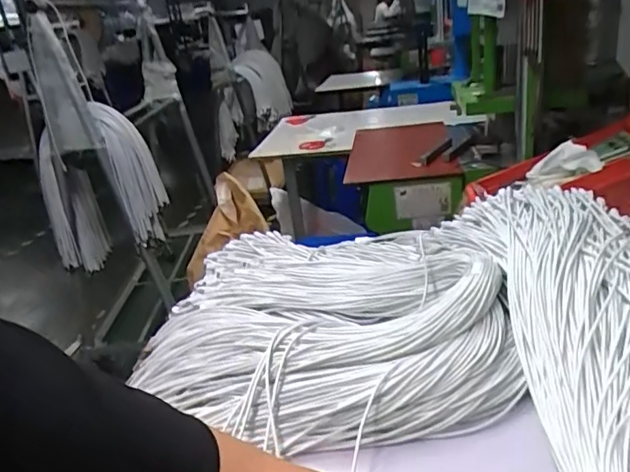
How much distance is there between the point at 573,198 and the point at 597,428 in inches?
14.38

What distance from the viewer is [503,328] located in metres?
0.589

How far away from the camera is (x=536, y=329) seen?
530mm

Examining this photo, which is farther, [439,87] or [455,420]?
[439,87]

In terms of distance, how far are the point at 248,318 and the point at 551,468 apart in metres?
0.374

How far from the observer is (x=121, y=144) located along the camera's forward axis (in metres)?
1.783

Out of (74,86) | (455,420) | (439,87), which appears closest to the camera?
(455,420)

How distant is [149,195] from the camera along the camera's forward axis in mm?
1919

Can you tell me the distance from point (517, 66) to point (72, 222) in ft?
5.061

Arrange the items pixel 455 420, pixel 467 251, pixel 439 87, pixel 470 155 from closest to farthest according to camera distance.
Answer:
pixel 455 420, pixel 467 251, pixel 470 155, pixel 439 87

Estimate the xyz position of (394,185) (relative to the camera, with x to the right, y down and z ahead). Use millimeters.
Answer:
(165, -106, 1138)

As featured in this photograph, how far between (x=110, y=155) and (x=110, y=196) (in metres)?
0.321

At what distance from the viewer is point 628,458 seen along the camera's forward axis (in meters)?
0.401

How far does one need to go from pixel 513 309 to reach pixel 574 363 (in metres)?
0.126

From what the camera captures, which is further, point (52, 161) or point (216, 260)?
point (52, 161)

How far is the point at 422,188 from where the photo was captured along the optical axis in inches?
44.85

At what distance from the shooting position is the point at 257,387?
579 millimetres

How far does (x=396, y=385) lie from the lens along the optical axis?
54.3cm

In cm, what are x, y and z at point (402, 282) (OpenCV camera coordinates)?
(12.0, 6.3, 74.7)

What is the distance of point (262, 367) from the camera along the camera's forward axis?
586mm

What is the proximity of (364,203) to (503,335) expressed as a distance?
2.619 ft

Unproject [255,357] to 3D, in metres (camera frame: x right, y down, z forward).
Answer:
(-0.066, 0.136, 0.610)

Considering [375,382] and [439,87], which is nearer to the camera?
[375,382]
